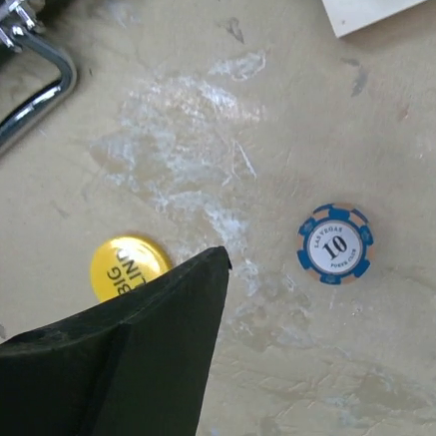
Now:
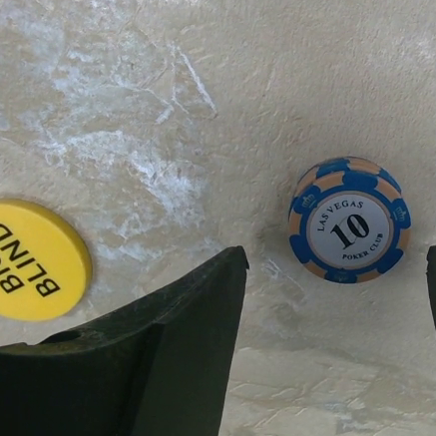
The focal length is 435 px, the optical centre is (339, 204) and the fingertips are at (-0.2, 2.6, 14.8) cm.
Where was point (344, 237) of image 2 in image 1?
[331, 251]
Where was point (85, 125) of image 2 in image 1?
[180, 187]
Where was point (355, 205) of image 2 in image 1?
[337, 229]
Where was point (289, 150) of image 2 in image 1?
[300, 200]
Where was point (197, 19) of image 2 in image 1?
[248, 125]
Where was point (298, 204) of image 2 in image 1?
[302, 229]
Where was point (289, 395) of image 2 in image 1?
[302, 389]
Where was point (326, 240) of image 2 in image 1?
[320, 254]
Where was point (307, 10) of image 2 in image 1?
[310, 118]
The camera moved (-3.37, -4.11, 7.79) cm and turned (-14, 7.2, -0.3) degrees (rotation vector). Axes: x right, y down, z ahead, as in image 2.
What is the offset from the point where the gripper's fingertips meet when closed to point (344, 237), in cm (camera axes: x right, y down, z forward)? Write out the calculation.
Same point in image 1: (331, 251)
Lens distortion: small
With the camera's turn undone = (331, 251) rotated by (14, -7.2, 0.3) degrees = (276, 144)
Shift in y = 144 - 237 = -93 px
Pixels from centre = 144 - 204 = -60 px
Depth = (focal length · move down - pixels from centre · move ahead) / shift = (435 · (-4.11) - (-60) · 7.79) / (-93) = (-1787.85 - (-467.4)) / (-93) = -1320.45 / (-93) = 14.2 cm
Right of the camera = (x - centre x) · depth / focal length = (344 - 339) · 14.2 / 435 = 0.2 cm
Down from the camera = (y - centre y) · depth / focal length = (237 - 204) · 14.2 / 435 = 1.1 cm
From the fingertips = (right, down, depth) - fingertips = (0.2, 1.1, 14.2) - (-0.2, 2.6, 14.8) = (0.4, -1.5, -0.6) cm
Would the fingertips close on that exact spot? maybe
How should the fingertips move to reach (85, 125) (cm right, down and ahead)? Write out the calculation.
Same point in image 1: (180, 187)
Lens distortion: small
With the camera's turn undone = (180, 187) rotated by (14, -7.2, 0.3) degrees = (106, 72)
Shift in y = 72 - 125 = -53 px
Pixels from centre = 72 - 204 = -132 px
Depth = (focal length · move down - pixels from centre · move ahead) / shift = (435 · (-4.11) - (-132) · 7.79) / (-53) = (-1787.85 - (-1028.28)) / (-53) = -759.57 / (-53) = 14.3 cm
Right of the camera ≈ -8.5 cm
Down from the camera ≈ -2.6 cm
From the fingertips = (right, down, depth) - fingertips = (-8.5, -2.6, 14.3) - (-0.2, 2.6, 14.8) = (-8.3, -5.2, -0.5) cm
Would the fingertips close on that exact spot? no
